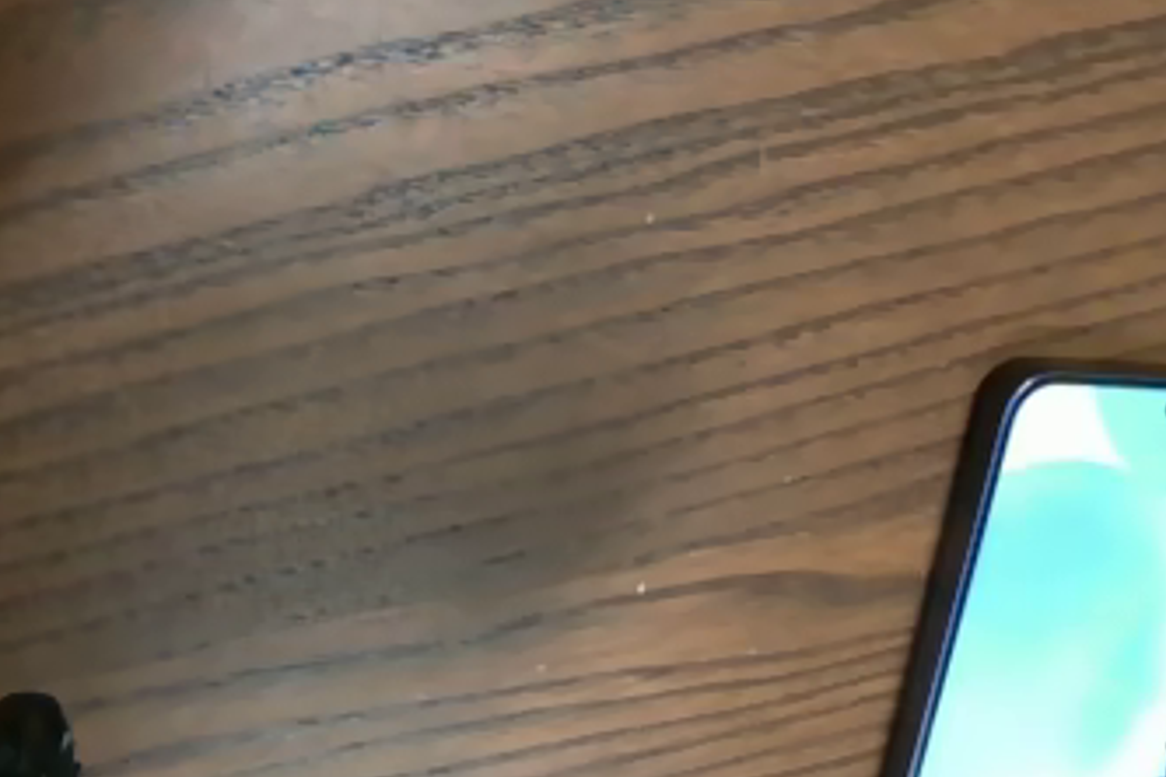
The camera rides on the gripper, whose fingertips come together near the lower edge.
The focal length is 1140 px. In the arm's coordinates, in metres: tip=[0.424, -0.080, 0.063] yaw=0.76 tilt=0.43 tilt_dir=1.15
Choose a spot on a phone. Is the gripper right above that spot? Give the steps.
Phone: pixel (1129, 460)
Spot straight below the gripper: (431, 462)
Gap right in the picture ≈ 0.122 m
Gap up in the picture ≈ -0.015 m
Picture right, in the arm's axes = (cos(yaw), sin(yaw)) = (cos(0.76), sin(0.76)) = (0.725, 0.689)
Picture up, in the arm's axes = (-sin(yaw), cos(yaw)) = (-0.689, 0.725)
Move = gap right * picture right + gap up * picture up = 0.122 * (0.725, 0.689) + (-0.015) * (-0.689, 0.725) = (0.099, 0.073) m
Goal = tip + move = (0.424, -0.080) + (0.099, 0.073) = (0.523, -0.007) m
Length of the move = sqrt(0.099^2 + 0.073^2) = 0.123 m
Lined up (within 0.02 m)? 0.123 >= 0.02, so no
